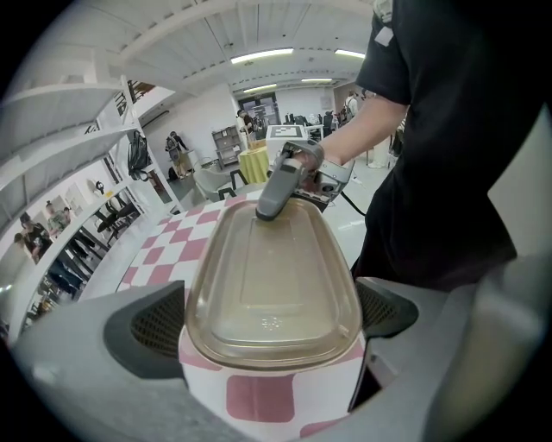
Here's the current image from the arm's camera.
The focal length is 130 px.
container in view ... Yes
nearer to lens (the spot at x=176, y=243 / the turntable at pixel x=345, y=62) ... No turntable visible
